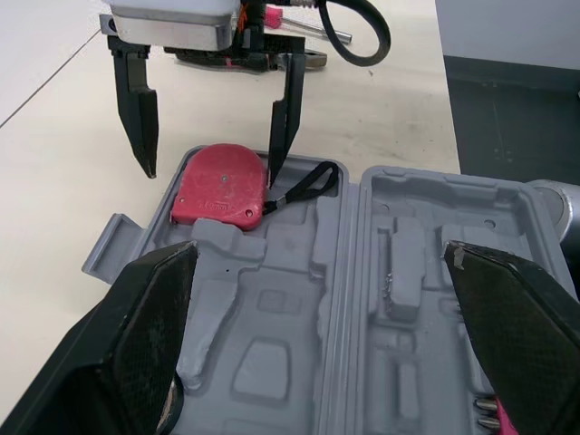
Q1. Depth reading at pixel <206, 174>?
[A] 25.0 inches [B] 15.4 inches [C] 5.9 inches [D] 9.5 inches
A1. D

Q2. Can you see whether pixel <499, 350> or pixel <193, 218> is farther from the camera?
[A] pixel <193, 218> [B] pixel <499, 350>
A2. A

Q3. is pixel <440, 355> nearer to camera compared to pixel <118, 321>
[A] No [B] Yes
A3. A

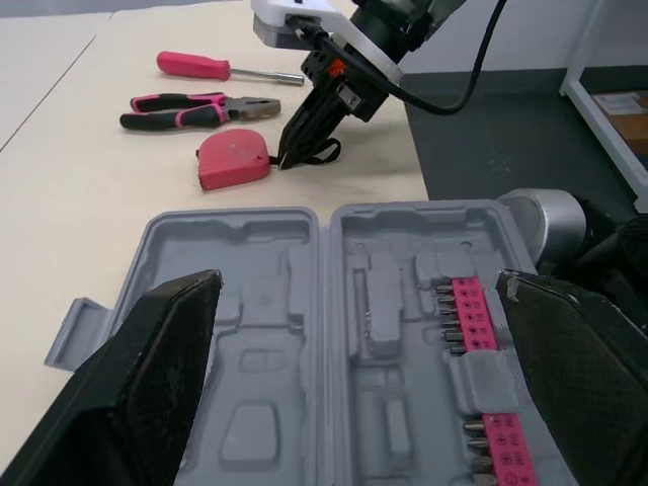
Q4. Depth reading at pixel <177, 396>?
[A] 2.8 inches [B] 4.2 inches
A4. A

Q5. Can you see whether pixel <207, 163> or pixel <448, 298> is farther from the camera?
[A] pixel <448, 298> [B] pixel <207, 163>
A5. B

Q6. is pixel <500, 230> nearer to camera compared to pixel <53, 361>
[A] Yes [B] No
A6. B

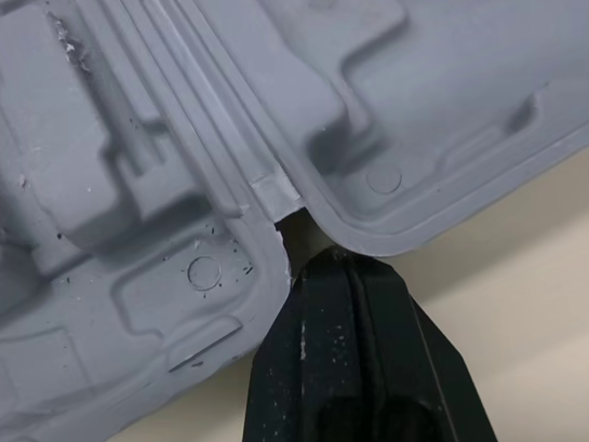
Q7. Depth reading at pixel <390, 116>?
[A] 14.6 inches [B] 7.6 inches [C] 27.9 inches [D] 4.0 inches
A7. D

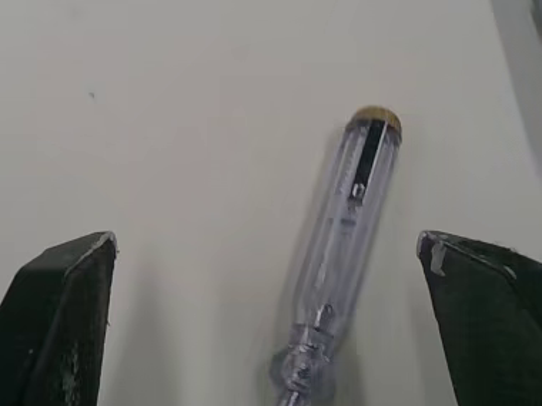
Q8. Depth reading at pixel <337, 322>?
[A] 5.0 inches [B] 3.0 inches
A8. A

